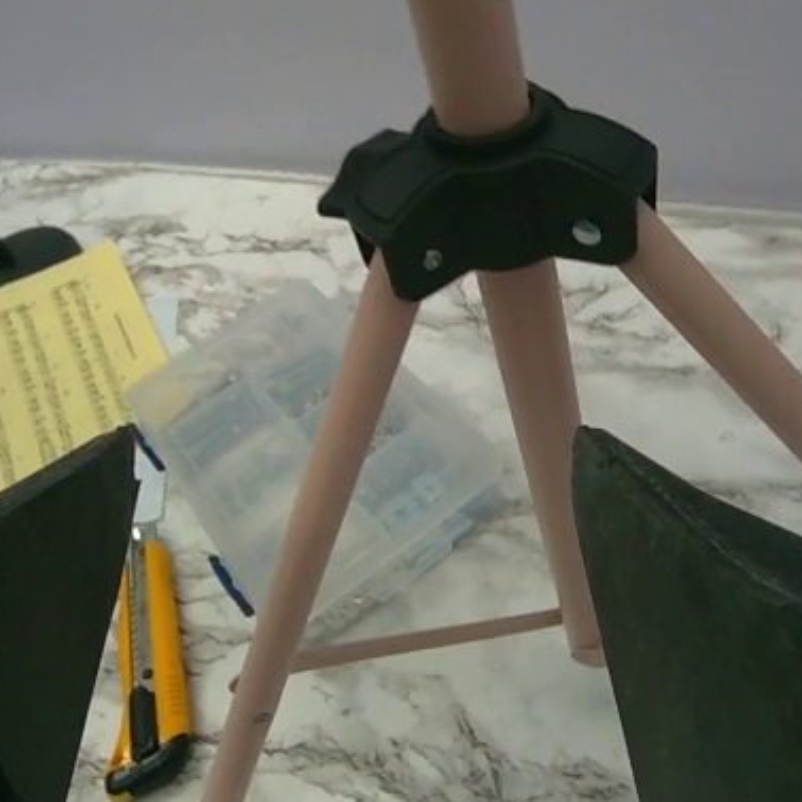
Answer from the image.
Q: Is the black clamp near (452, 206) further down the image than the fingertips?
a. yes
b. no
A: b
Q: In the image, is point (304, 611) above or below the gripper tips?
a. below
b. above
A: a
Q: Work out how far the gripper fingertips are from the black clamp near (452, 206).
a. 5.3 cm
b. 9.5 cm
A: a
